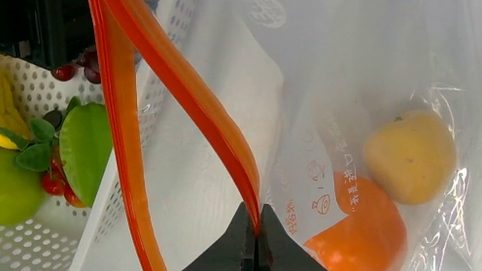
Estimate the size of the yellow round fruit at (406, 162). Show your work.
Actual span ≈ 6.7 cm
Endpoints: (381, 186), (446, 125)
Apparent span = √((446 - 381)² + (186 - 125)²) = 89 px
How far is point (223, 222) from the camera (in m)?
0.353
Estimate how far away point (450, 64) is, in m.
0.276
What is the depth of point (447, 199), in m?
0.296
